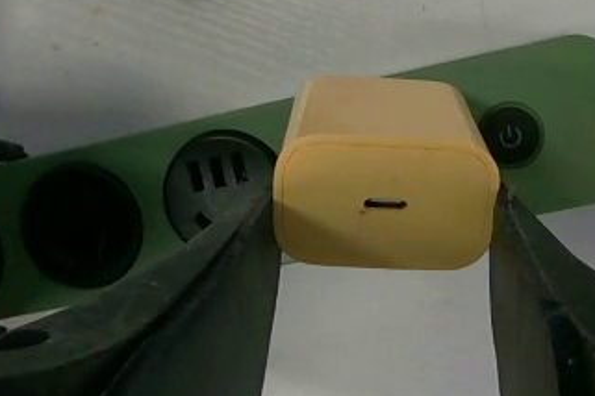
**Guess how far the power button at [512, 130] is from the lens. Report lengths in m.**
Estimated at 0.187 m.

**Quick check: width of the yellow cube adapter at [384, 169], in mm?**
I'd say 42 mm.

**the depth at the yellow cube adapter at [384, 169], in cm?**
The camera is 13.7 cm from the yellow cube adapter at [384, 169].

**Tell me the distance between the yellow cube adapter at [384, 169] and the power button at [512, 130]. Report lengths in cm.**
Roughly 6.0 cm in a straight line.

